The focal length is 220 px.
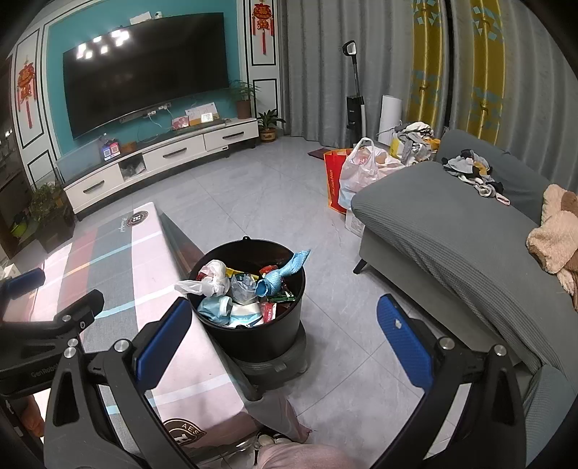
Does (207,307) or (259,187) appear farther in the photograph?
(259,187)

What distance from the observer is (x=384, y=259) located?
29.42 inches

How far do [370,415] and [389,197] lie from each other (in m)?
0.719

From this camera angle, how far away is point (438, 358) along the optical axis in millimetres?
58

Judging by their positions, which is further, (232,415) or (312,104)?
(312,104)

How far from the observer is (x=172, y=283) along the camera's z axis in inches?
15.85

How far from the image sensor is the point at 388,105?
1.312m

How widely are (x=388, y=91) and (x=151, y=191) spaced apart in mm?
2211

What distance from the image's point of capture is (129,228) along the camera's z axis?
0.555m

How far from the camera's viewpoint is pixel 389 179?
77.1cm

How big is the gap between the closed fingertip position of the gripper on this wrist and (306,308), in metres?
0.743

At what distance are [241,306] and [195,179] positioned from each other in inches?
66.22

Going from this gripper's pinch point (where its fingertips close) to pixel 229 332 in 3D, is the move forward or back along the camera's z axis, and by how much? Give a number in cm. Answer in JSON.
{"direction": "forward", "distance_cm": 19.0}

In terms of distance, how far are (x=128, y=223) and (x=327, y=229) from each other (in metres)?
0.951

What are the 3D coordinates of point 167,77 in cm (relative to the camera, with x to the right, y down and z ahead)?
(-113.1, -150.3, 149.3)

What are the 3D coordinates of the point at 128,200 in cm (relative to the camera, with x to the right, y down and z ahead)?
(-140.2, -30.1, 160.2)

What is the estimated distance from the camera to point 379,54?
1271 millimetres

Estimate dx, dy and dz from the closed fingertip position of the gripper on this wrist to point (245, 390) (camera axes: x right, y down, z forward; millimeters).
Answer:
(-63, 203, 146)

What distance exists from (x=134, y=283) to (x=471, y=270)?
806mm

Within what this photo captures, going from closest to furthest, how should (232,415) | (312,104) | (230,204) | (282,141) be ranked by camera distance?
(232,415) < (230,204) < (312,104) < (282,141)

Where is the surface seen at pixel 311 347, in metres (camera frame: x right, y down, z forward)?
(0.086, 0.392, 0.697)

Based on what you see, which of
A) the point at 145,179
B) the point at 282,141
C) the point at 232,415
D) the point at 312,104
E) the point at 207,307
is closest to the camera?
the point at 232,415

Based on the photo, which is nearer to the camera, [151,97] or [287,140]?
[151,97]

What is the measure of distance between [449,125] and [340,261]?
1297 millimetres

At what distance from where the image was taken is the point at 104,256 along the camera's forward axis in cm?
45.8

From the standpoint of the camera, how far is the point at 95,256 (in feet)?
1.502

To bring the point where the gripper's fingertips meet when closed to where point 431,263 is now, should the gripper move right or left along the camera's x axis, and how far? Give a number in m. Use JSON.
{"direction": "right", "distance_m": 0.396}
